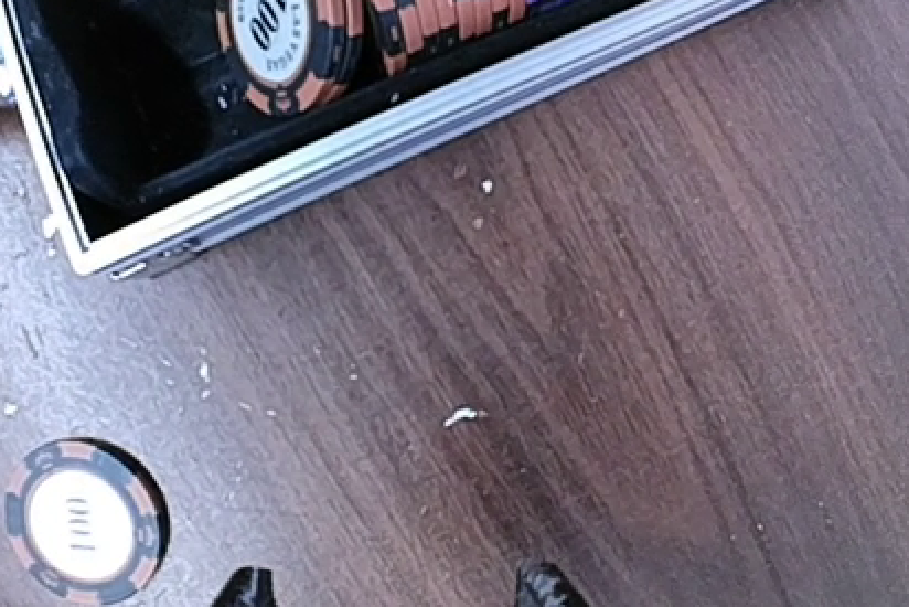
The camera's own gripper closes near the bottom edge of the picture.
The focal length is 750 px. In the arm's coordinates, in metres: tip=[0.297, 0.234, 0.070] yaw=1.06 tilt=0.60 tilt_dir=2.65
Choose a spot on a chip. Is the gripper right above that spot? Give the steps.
Chip: pixel (89, 519)
Going straight down, the gripper lands at: (402, 507)
Gap right in the image ≈ -0.071 m
Gap up in the image ≈ -0.006 m
Image right, in the arm's axes = (cos(yaw), sin(yaw)) = (cos(1.06), sin(1.06)) = (0.489, 0.872)
Image up, in the arm's axes = (-sin(yaw), cos(yaw)) = (-0.872, 0.489)
Move = gap right * image right + gap up * image up = -0.071 * (0.489, 0.872) + (-0.006) * (-0.872, 0.489) = (-0.029, -0.065) m
Goal = tip + move = (0.297, 0.234) + (-0.029, -0.065) = (0.268, 0.169) m
Distance to move = sqrt((-0.029)^2 + (-0.065)^2) = 0.071 m
Lined up (within 0.02 m)? 0.071 >= 0.02, so no
